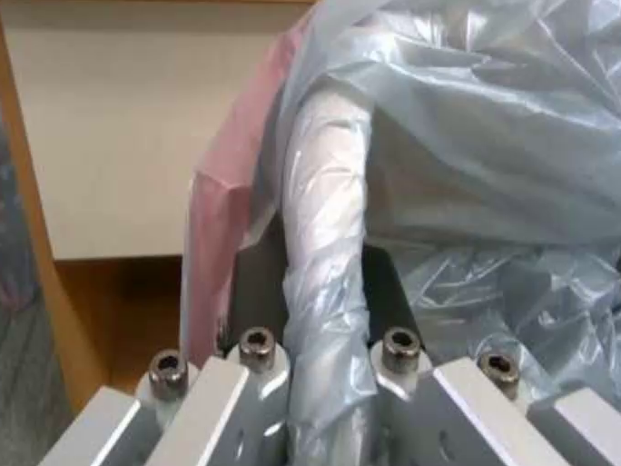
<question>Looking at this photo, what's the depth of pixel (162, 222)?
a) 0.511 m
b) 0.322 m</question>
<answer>b)</answer>
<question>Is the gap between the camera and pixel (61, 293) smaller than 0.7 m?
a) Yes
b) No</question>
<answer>a)</answer>
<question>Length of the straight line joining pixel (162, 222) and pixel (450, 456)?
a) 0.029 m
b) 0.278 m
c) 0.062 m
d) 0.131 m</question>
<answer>b)</answer>
